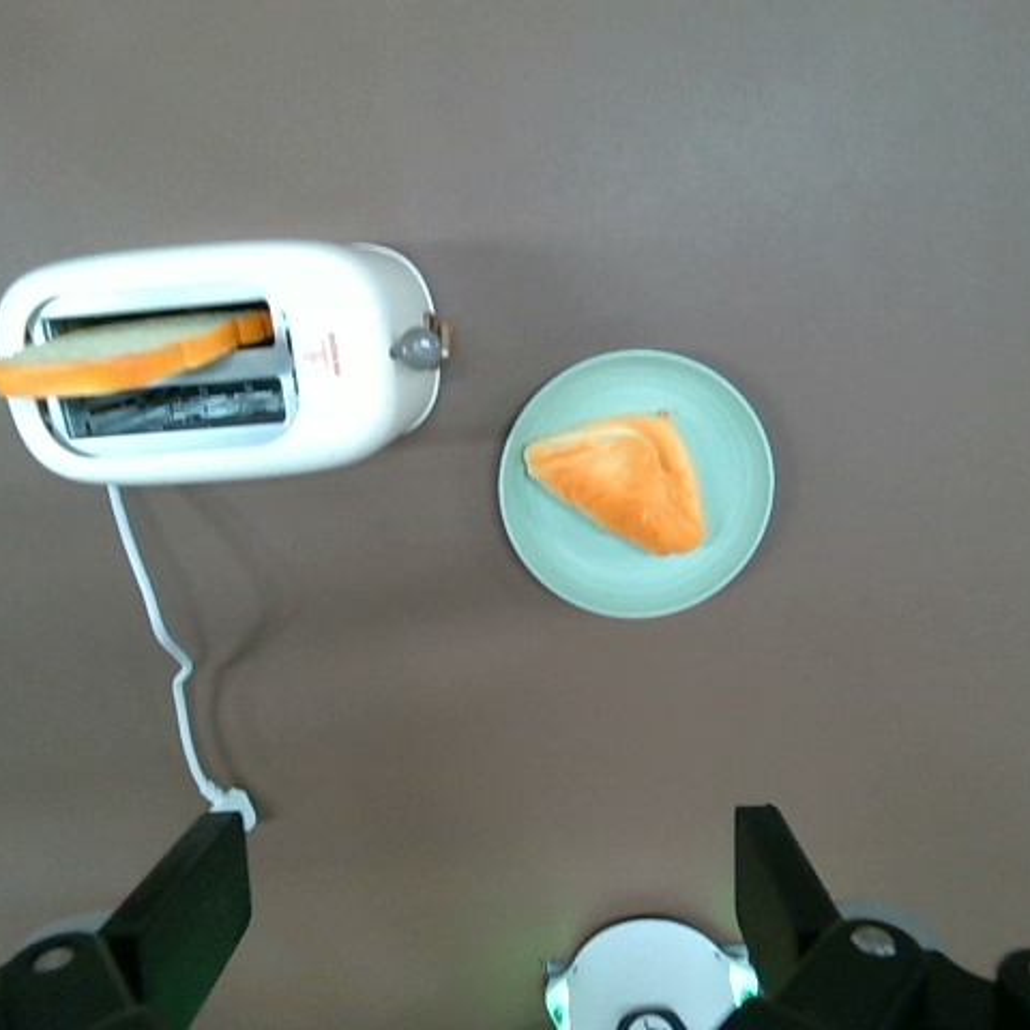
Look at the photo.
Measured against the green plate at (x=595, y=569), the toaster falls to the left in the image.
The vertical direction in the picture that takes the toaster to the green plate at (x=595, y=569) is down.
